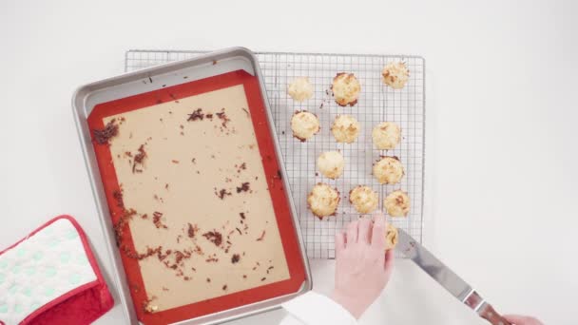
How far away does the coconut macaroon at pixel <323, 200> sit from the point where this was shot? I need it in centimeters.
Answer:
Approximately 107.1 cm.
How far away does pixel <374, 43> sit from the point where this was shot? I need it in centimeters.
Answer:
Approximately 116.2 cm.
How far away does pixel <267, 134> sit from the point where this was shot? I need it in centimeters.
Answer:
Approximately 111.7 cm.
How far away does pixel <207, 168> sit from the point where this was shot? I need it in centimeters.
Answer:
Approximately 111.7 cm.
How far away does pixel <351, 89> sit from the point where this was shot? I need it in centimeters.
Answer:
Approximately 107.6 cm.
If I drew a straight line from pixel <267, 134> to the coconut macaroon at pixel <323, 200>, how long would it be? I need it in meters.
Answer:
It's about 0.163 m.
